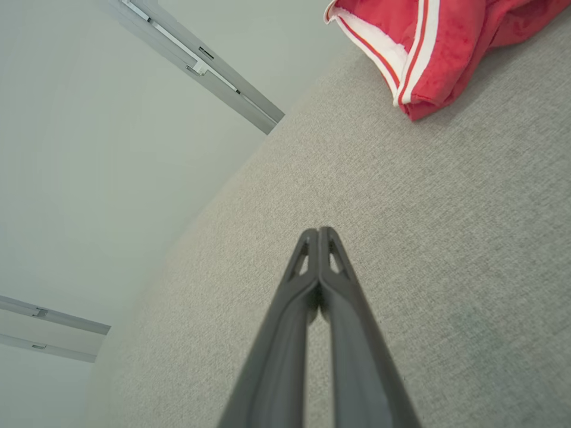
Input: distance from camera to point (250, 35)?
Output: I'd estimate 658 mm.
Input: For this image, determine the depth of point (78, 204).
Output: That's 844 mm.
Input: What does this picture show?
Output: It shows a closed gripper above a grey textured surface, with red and white fabric lying near the top right.
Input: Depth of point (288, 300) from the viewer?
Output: Roughly 74 mm from the viewpoint.
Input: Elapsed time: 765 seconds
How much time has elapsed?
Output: The elapsed time is 765 seconds.
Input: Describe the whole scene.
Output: A grey gripper with its fingers together points out over a plain, grey textured surface. A crumpled red piece of fabric with white trim lies in the upper right corner. A pale wall or panel with metal strips is visible on the left, and the view is tilted.
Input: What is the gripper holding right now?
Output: Nothing; its fingers are closed and empty.
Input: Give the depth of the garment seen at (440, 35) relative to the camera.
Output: Roughly 169 mm.
